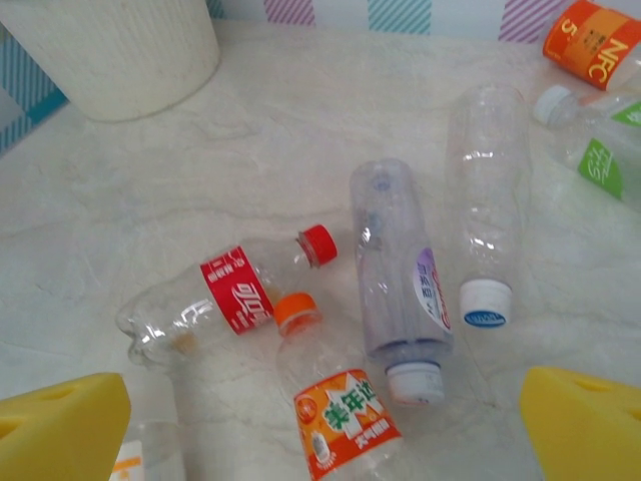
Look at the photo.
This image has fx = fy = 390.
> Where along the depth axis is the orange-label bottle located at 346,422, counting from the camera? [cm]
19.9 centimeters.
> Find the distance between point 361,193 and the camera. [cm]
30.7 centimeters.
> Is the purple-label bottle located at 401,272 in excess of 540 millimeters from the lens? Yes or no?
No.
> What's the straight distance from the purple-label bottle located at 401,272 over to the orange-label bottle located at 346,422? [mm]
98 millimeters.
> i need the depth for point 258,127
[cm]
45.4 centimeters.
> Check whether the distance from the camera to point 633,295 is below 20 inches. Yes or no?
Yes.
